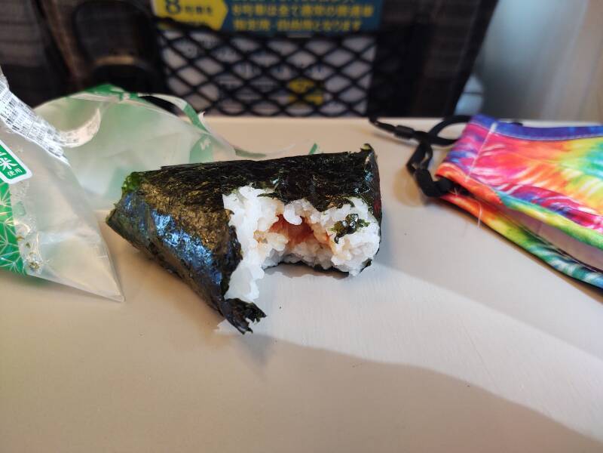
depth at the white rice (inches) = 8.0
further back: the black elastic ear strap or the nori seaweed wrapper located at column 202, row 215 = black elastic ear strap
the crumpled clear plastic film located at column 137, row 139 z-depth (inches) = 9.1
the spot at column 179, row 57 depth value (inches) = 11.5
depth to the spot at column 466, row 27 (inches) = 11.5
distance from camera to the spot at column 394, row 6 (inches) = 11.1
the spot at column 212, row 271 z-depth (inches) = 7.0
